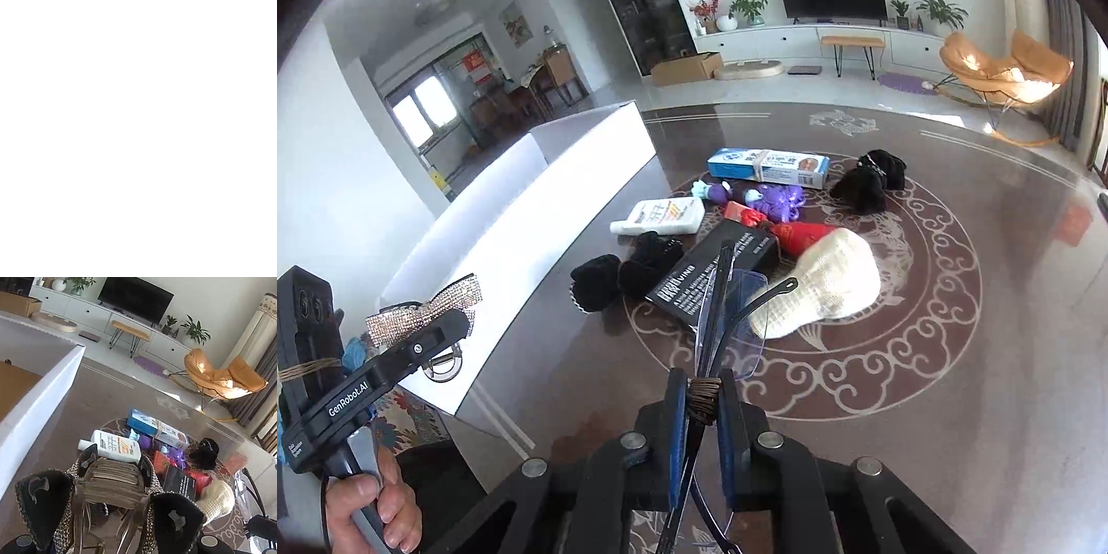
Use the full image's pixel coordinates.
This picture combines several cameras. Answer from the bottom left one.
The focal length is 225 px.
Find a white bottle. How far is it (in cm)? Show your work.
Location: (116, 446)
Endpoints: (90, 440), (141, 455)
Size in pixels = sqrt((141 - 90)**2 + (455 - 440)**2) = 53 px
Physical size ~ 9.1 cm
Depth = focal length * physical size / size in pixels = 225 * 9.1 / 53 = 38.6 cm
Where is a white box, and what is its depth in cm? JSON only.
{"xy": [32, 407], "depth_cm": 23.3}
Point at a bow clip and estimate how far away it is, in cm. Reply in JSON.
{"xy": [109, 498], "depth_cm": 9.5}
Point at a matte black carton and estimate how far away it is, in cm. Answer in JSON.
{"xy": [180, 482], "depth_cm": 34.9}
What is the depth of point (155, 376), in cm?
240.5
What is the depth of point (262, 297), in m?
2.183
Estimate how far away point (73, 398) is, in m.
0.473
